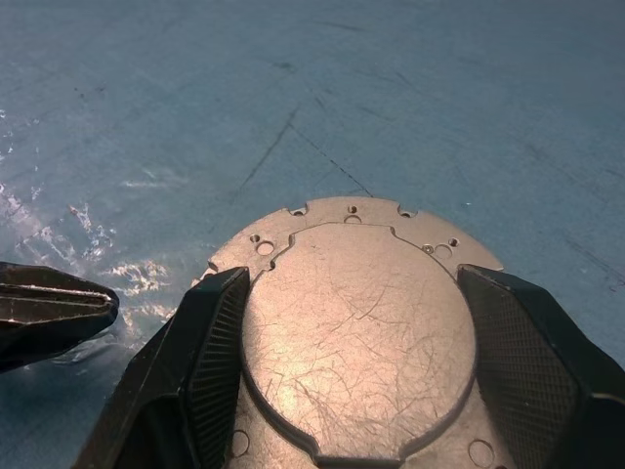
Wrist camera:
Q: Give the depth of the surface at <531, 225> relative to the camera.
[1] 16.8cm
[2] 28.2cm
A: 1
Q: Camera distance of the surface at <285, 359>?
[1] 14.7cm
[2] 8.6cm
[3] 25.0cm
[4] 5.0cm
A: 2
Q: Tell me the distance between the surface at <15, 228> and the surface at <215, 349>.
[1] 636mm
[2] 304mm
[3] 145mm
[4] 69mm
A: 3
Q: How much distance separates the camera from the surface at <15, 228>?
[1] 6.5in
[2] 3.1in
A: 1
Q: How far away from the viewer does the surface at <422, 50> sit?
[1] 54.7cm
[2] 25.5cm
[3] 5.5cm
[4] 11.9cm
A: 2
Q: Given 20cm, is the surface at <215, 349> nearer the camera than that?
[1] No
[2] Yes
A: 2
